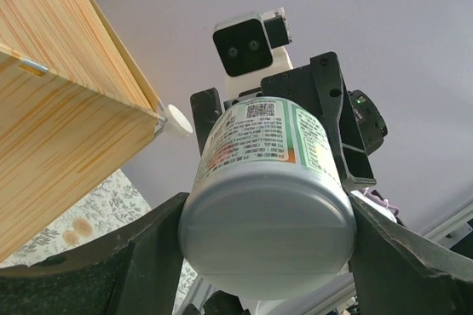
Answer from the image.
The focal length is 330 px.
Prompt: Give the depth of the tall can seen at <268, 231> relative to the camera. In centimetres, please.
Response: 11.8

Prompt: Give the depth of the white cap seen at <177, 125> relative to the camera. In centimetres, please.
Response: 32.1

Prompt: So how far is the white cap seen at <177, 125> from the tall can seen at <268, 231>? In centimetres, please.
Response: 23.0

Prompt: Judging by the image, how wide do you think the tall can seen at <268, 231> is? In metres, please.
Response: 0.064

